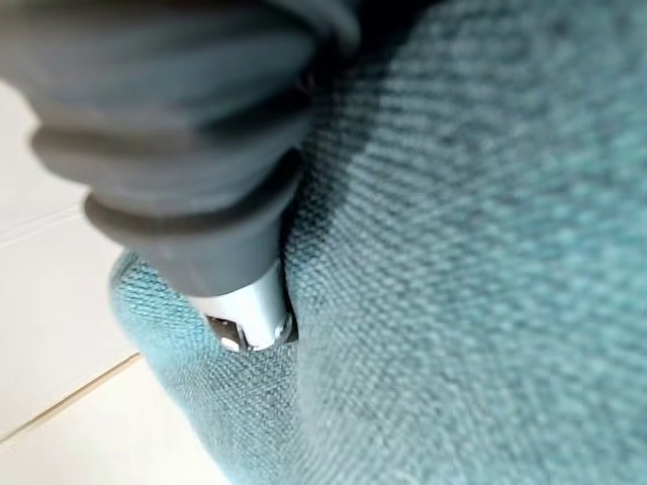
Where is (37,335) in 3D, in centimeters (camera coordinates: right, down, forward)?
(-58.7, 16.5, 68.1)

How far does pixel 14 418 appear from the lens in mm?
635

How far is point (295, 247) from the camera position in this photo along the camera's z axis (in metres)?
0.088

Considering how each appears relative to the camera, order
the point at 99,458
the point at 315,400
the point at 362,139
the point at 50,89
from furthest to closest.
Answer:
1. the point at 99,458
2. the point at 315,400
3. the point at 362,139
4. the point at 50,89

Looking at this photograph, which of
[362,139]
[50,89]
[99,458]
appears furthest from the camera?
[99,458]

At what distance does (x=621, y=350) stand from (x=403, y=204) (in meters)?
0.040

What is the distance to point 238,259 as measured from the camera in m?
0.078

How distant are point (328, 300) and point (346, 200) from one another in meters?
0.027

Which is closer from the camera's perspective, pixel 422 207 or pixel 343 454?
pixel 422 207

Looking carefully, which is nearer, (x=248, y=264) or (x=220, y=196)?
(x=220, y=196)

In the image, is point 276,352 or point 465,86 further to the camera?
point 276,352

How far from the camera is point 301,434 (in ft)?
0.334

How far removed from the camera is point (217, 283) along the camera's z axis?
3.22 inches

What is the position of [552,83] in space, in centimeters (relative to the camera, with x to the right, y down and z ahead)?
(3.5, -2.5, 4.6)

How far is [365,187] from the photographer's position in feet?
0.233

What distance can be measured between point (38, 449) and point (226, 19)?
3.040ft

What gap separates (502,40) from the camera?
0.048m

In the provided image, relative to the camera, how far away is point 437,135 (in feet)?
0.191

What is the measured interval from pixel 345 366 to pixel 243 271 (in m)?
0.036

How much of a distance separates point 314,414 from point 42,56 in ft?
0.320

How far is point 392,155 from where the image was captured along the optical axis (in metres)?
0.065

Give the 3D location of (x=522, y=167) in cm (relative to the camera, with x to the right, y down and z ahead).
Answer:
(3.3, -1.4, 5.0)

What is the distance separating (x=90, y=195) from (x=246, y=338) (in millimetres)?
56
